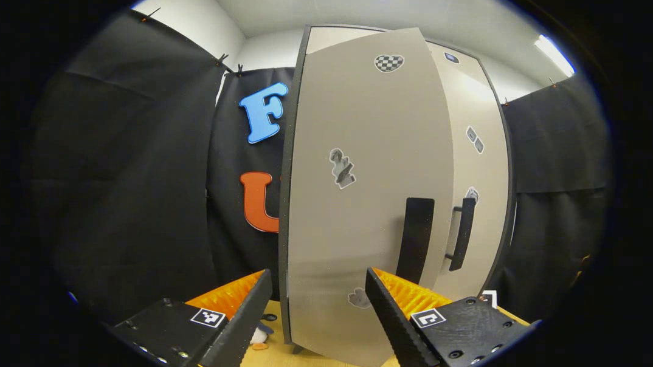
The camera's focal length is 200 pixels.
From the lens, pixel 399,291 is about 102 millimetres away.
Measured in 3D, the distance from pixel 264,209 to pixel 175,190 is 427 millimetres.
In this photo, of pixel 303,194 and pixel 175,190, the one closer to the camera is pixel 303,194.
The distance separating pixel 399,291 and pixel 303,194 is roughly 235 millimetres.
